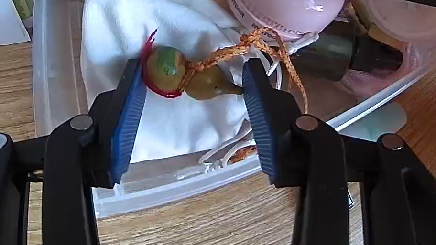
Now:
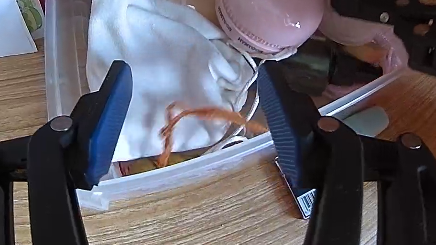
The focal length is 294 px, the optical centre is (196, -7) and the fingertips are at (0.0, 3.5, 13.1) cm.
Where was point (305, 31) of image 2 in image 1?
[328, 15]
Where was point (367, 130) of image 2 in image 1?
[379, 129]
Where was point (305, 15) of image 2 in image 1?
out of view
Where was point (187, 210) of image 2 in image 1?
[193, 217]
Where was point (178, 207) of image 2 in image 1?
[183, 214]
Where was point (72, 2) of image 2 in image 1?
out of view
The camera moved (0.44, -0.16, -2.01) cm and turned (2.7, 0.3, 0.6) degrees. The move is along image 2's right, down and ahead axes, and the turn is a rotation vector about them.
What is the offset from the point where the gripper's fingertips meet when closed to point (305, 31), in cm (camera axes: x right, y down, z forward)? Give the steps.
Match in image 1: (328, 15)
Lens distortion: too large to triangulate
Depth: about 15.0 cm
Right of the camera: about 5.9 cm
Down from the camera: about 2.1 cm
Offset = (right, down, depth) - fingertips = (5.9, 2.1, 15.0) - (0.0, 3.5, 13.1) = (5.9, -1.4, 1.9) cm
Is that point where the fingertips would close? no
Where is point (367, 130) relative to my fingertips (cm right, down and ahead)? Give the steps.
Match in image 1: (379, 129)
Lens distortion: too large to triangulate
Depth: about 17.2 cm
Right of the camera: about 12.6 cm
Down from the camera: about 10.1 cm
Offset = (right, down, depth) - fingertips = (12.6, 10.1, 17.2) - (0.0, 3.5, 13.1) = (12.6, 6.6, 4.1) cm
Is that point where the fingertips would close? no
